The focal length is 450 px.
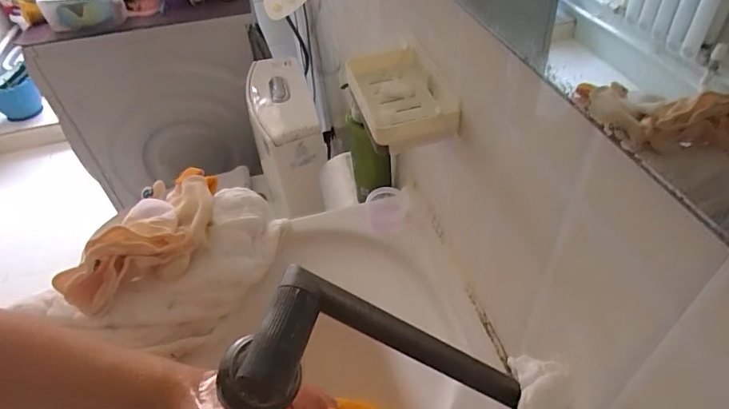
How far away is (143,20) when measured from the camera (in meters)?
1.221

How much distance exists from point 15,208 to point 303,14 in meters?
1.850

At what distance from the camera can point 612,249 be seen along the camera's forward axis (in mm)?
287

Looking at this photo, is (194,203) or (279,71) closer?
(194,203)

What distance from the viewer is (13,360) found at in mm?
308

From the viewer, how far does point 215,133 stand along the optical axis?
1415 mm

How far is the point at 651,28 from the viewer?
2.138 metres

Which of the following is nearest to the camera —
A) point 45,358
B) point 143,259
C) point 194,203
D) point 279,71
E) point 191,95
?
point 45,358

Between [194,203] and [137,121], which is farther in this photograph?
[137,121]

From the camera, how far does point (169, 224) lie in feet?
1.568

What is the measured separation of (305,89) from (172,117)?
0.506 metres

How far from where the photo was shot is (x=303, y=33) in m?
1.698

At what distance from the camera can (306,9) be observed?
1585 mm

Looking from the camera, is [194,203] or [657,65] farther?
[657,65]

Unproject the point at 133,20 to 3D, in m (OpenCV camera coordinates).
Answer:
(-0.620, -0.494, 1.216)

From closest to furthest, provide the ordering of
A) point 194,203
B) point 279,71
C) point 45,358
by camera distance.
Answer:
1. point 45,358
2. point 194,203
3. point 279,71

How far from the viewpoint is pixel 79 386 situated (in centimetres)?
32.0

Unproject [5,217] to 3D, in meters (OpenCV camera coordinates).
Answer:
(-1.816, 0.067, 2.297)

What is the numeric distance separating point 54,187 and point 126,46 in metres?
1.594

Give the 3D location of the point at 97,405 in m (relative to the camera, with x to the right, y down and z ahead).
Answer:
(-0.191, 0.144, 0.324)

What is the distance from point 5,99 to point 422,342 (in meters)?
2.736

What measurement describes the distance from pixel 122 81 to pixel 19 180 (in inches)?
60.27

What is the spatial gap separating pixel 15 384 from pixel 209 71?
1.101m
